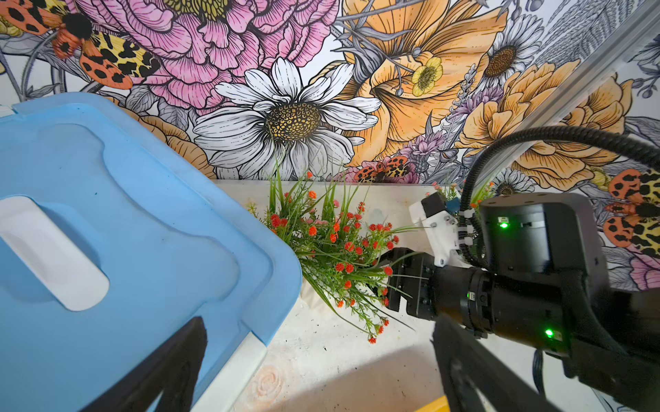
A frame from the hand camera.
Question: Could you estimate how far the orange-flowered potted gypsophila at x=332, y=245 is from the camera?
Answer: around 0.263 meters

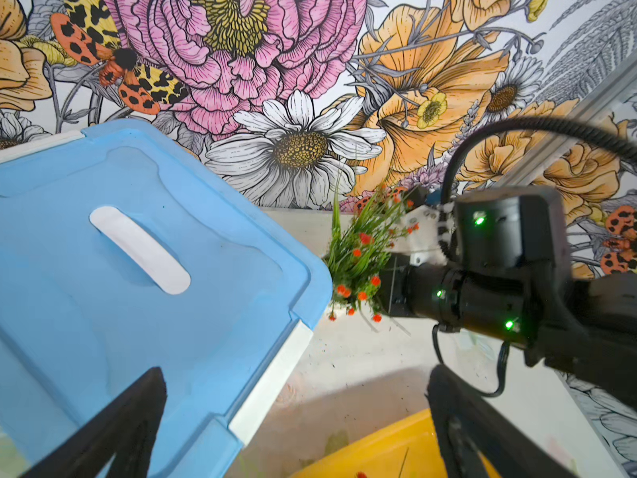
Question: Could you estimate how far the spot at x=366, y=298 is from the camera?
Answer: around 0.306 meters

